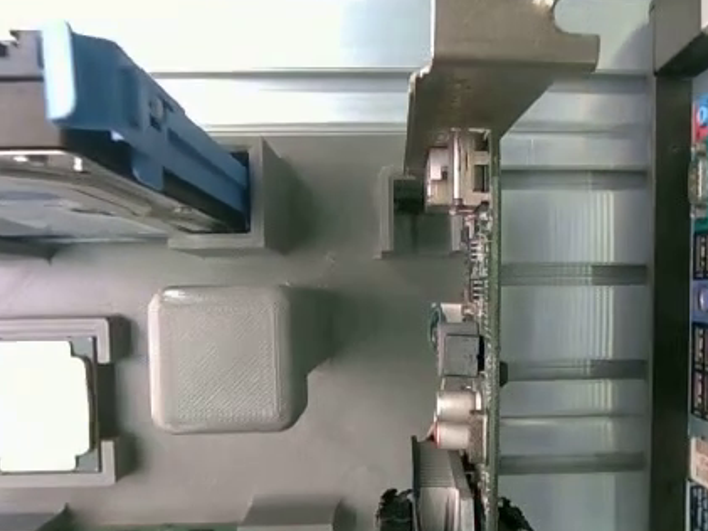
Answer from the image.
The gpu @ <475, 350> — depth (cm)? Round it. Approx. 13cm.
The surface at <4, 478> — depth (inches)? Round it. Approx. 10in.
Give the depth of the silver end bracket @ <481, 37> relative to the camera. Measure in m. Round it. Approx. 0.10m.
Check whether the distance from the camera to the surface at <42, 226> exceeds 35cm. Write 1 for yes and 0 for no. 0
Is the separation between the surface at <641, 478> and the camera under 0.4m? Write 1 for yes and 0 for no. 1
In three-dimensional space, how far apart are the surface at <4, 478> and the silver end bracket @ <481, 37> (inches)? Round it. Approx. 10in.
